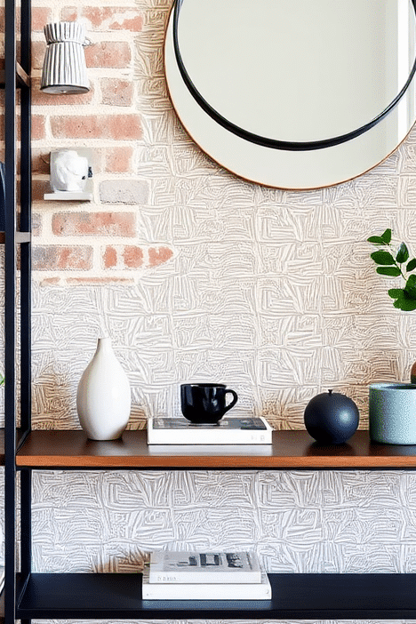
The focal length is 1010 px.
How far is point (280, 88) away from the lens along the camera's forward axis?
2.28 meters

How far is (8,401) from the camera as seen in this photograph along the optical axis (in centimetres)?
196

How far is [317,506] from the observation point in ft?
7.70

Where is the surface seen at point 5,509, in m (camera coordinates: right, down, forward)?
(-0.39, 0.38, 1.98)

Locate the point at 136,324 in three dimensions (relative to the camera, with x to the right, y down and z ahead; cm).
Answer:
(-16, 3, 231)

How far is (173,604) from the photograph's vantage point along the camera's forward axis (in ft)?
6.77

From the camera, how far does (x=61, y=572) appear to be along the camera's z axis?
2344 mm

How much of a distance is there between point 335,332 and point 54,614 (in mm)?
866

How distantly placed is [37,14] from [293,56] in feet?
1.94

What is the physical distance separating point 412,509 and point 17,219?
3.70 feet

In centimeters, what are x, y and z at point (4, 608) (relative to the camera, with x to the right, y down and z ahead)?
(-40, 59, 202)

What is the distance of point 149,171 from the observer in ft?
7.52

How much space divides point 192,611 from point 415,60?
1290 millimetres

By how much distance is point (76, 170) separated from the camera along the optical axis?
2208 mm

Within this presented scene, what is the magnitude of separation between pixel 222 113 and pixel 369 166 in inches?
14.0

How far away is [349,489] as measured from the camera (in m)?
2.35

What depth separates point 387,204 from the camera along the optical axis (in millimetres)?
2305

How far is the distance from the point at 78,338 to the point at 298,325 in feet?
1.66
